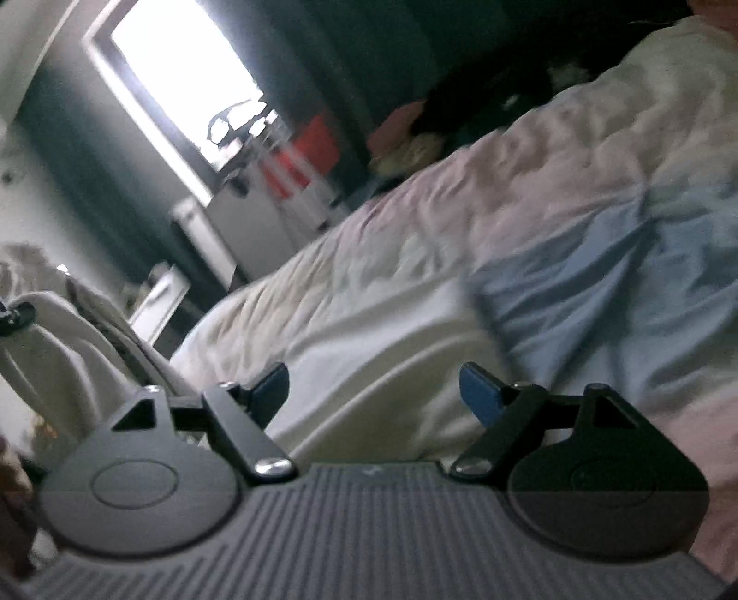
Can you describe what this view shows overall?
The view is tilted and a bit blurry, showing a rumpled bed with pale, multicoloured bedding, with a dark gripper across the bottom. Behind it is a bright window-like opening flanked by dark green curtains, with some red and dark items nearby. More light-coloured fabric hangs at the left.
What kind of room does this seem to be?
A bedroom
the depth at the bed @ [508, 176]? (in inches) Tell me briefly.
16.1 inches, roughly.
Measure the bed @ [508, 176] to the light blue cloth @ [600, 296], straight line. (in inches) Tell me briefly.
Around 10.0 inches.
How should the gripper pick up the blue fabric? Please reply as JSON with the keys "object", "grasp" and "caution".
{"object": "blue fabric", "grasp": "pinch a raised fold or a loose edge between the fingers and lift slowly", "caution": "avoid catching the bedding around it, and don't tug if it turns out to be attached"}
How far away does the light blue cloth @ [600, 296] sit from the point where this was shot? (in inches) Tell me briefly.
Around 8.2 inches.
